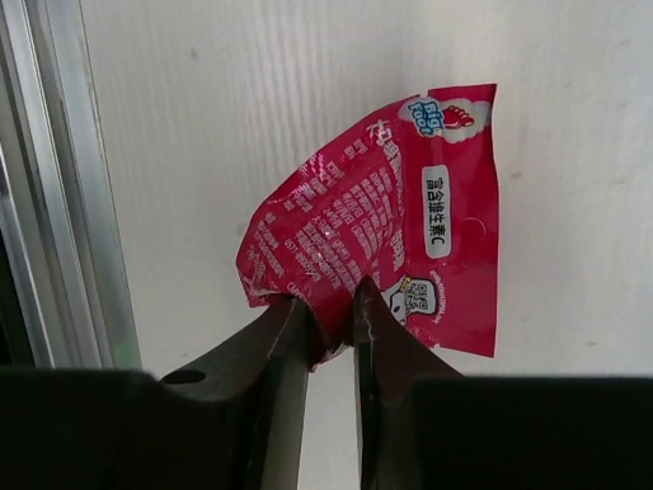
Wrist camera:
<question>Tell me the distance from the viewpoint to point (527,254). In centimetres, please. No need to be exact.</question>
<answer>Approx. 18 cm.</answer>
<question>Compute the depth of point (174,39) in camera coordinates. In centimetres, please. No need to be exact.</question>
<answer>Approx. 18 cm.</answer>
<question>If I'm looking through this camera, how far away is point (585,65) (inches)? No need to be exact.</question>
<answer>Approx. 6 in.</answer>
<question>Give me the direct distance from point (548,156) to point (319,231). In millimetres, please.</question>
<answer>Approx. 88 mm.</answer>
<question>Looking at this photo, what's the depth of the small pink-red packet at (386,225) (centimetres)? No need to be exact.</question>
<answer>Approx. 14 cm.</answer>
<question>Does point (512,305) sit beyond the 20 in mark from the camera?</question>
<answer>No.</answer>
